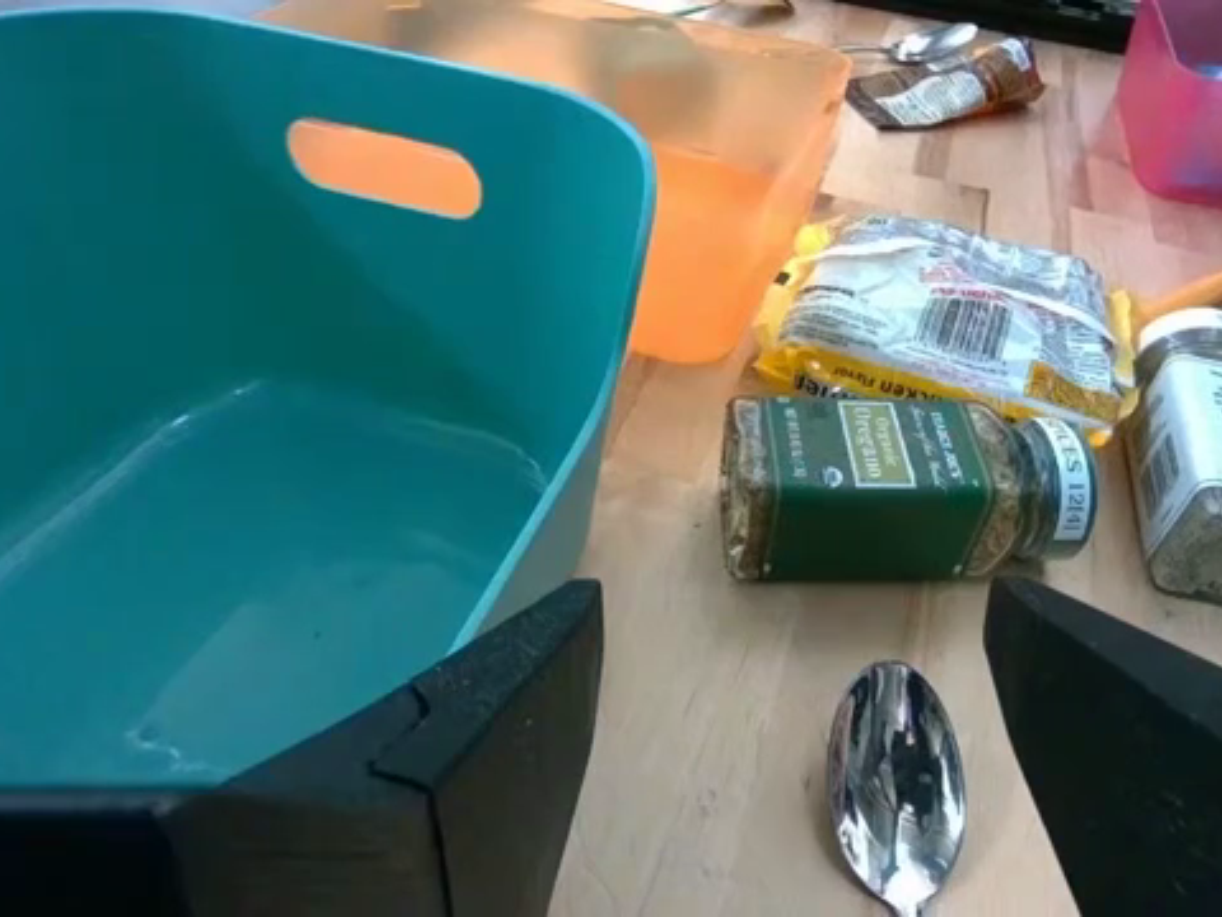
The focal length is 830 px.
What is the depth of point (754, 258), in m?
0.30
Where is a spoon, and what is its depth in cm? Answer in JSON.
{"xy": [897, 767], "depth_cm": 20.1}
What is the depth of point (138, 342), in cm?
25.2
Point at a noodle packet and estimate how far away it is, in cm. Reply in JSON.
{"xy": [961, 306], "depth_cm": 29.1}
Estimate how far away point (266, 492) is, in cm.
25.8
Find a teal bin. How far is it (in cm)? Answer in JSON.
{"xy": [212, 434], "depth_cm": 27.2}
